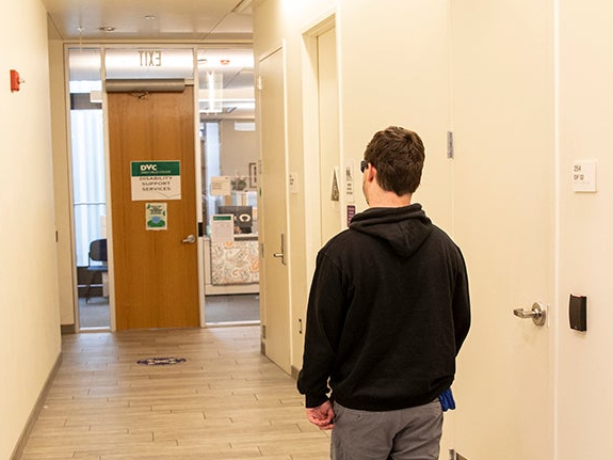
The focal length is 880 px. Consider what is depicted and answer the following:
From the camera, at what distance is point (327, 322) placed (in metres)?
2.76

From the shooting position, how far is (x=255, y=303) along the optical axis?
11.2m

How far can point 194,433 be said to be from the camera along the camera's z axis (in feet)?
17.4

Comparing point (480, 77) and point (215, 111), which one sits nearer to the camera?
point (480, 77)

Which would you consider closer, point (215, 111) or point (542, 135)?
point (542, 135)

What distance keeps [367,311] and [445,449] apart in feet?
5.16

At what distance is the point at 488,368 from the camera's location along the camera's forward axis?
141 inches

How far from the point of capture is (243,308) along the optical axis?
35.3 feet

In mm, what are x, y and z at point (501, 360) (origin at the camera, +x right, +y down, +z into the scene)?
(761, 508, 3463)

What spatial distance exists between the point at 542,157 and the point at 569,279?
44 cm

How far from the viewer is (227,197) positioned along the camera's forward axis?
10334 millimetres

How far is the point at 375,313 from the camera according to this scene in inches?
106

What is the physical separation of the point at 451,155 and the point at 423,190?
0.40 metres

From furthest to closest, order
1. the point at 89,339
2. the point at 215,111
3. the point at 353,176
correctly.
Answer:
the point at 215,111, the point at 89,339, the point at 353,176

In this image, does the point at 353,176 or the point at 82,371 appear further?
the point at 82,371

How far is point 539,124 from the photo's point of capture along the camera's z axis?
10.2 feet

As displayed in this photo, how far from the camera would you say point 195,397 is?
6217mm

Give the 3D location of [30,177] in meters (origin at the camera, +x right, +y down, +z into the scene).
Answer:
(-1.85, -0.35, 5.91)

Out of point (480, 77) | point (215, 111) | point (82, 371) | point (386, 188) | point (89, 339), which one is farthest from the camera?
point (215, 111)

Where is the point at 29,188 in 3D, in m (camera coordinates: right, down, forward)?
(-1.83, -0.27, 5.81)

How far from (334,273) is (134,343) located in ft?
20.3

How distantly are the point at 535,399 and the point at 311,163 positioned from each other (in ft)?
10.7

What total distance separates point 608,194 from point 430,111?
1.38m
